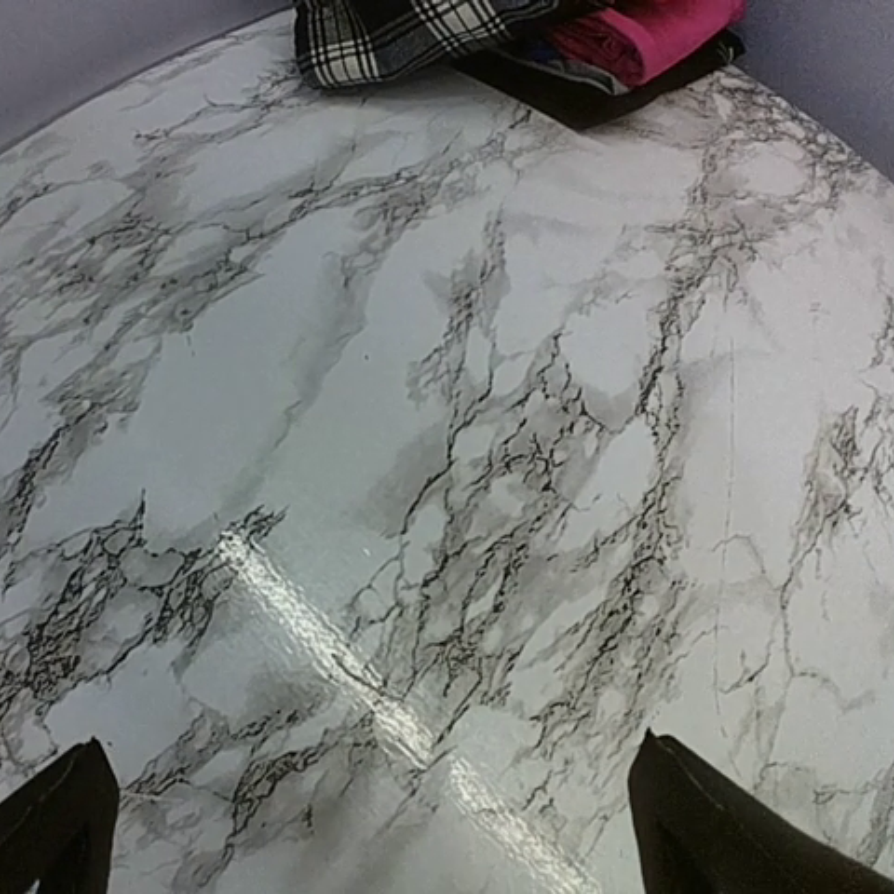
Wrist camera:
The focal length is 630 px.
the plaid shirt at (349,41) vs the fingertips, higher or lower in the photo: higher
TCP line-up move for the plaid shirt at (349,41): left by 13 mm, up by 181 mm
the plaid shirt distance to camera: 319 mm
